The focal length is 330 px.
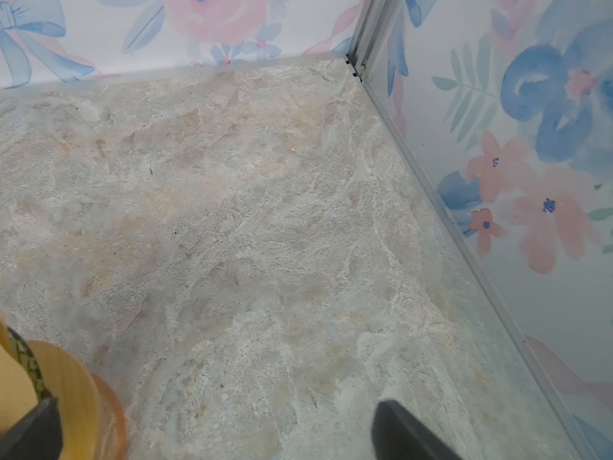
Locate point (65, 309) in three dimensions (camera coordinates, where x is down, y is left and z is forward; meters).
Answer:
(0.071, 0.226, 0.267)

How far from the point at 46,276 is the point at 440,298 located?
1.284 ft

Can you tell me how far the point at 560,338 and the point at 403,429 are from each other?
0.369 metres

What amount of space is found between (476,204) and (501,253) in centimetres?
5.7

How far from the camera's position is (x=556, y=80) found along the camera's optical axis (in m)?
0.364

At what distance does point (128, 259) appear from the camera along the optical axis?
306mm

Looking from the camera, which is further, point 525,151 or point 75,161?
point 525,151

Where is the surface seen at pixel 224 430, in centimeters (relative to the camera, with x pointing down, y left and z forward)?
(15.3, 6.8, 26.2)

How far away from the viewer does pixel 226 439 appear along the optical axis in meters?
0.260

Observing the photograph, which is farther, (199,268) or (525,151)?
(525,151)

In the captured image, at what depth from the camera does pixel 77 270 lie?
287 millimetres

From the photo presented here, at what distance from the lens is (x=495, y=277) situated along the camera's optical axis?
449 millimetres

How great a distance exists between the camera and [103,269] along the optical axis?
294 mm

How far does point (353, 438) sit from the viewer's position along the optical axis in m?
0.288

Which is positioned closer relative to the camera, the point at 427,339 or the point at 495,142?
the point at 427,339

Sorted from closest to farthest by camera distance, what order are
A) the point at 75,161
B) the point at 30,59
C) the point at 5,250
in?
the point at 5,250 → the point at 75,161 → the point at 30,59

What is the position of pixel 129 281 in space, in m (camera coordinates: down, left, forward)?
(0.048, 0.174, 0.296)

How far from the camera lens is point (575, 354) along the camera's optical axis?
384mm

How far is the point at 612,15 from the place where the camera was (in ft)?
1.063

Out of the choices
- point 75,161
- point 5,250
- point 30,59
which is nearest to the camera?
point 5,250

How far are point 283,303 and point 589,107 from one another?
0.296 metres

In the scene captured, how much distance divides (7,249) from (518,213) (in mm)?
532

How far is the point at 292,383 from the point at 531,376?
8.43 inches
